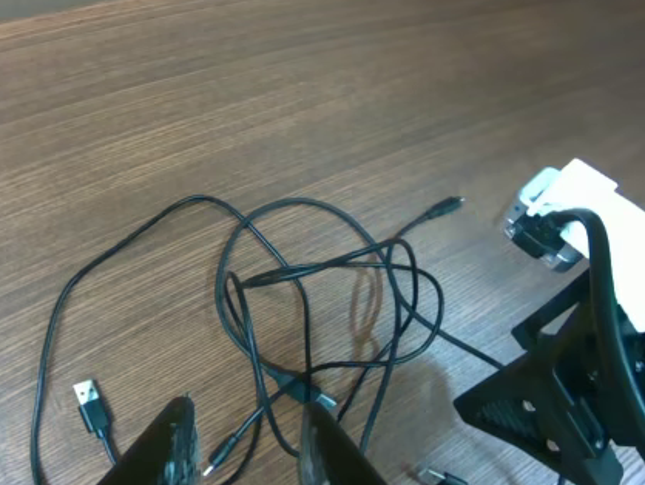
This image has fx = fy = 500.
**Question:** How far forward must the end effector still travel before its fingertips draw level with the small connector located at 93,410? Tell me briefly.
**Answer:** 15.1 centimeters ahead.

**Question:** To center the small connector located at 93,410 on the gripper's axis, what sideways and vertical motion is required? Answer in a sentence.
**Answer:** Go 9.4 centimeters to the left and 14.4 centimeters down.

